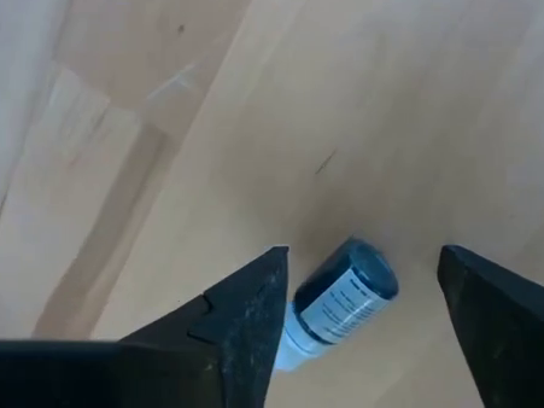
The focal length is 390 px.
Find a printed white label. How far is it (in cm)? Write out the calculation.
Location: (339, 299)
Edges: (325, 290), (359, 326)
Apparent size = √((359 − 325)² + (326 − 290)²) = 50 px
Actual size ≈ 1.3 cm
Depth = focal length × actual size / apparent size = 390 × 1.3 / 50 = 10.1 cm
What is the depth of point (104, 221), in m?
0.117
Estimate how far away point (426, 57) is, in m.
0.089
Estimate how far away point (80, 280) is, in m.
0.124
